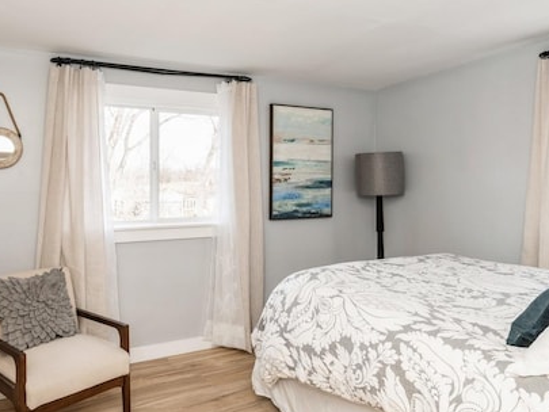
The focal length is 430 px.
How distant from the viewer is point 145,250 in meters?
3.45

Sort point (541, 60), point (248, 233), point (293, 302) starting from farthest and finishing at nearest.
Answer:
point (248, 233) > point (541, 60) > point (293, 302)

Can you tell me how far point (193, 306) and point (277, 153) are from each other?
1579 millimetres

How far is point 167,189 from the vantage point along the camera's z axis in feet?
11.9

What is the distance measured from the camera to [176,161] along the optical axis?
12.0 feet

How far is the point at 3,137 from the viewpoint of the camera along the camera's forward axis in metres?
2.80

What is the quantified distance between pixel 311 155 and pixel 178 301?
1.86 meters

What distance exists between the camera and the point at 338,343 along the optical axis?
2206 millimetres

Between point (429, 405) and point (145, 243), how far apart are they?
2.38 meters

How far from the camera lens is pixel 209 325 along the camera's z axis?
3.72 meters

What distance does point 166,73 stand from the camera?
341 cm

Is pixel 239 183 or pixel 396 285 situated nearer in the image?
pixel 396 285

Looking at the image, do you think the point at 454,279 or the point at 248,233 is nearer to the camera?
the point at 454,279

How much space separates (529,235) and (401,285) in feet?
4.24

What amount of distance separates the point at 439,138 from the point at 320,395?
8.50ft

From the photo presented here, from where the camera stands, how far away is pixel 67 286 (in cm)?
281

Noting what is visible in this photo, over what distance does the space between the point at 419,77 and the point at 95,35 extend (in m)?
2.95

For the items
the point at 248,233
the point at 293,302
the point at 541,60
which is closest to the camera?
the point at 293,302

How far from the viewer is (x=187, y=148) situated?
3698mm

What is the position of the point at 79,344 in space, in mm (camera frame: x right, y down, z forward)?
(-1176, 833, 2506)

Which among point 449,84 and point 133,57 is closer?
point 133,57

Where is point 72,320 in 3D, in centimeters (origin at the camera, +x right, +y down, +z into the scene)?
(-131, 74, 269)

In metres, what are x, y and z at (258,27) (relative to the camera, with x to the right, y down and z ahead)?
(-0.11, -1.15, 2.68)
